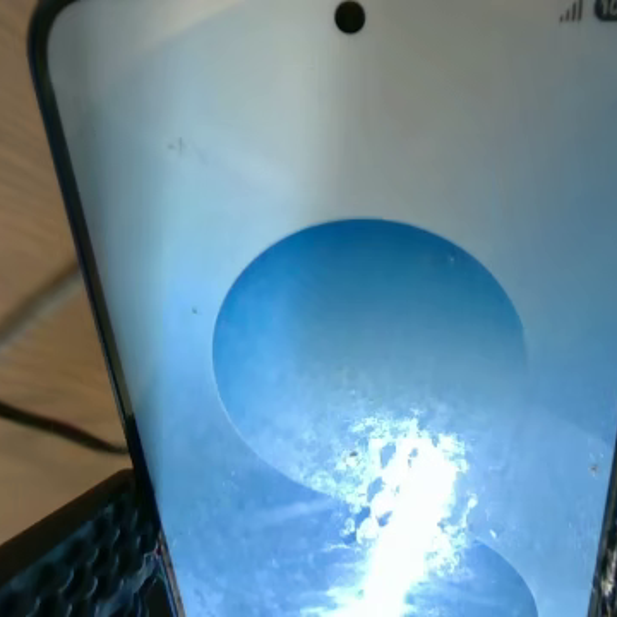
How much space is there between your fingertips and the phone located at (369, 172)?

5.7 centimeters

